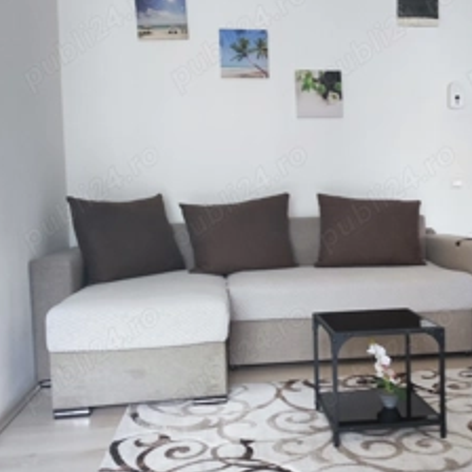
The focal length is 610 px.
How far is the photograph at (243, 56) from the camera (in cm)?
389.4
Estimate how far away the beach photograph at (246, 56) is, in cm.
389.4
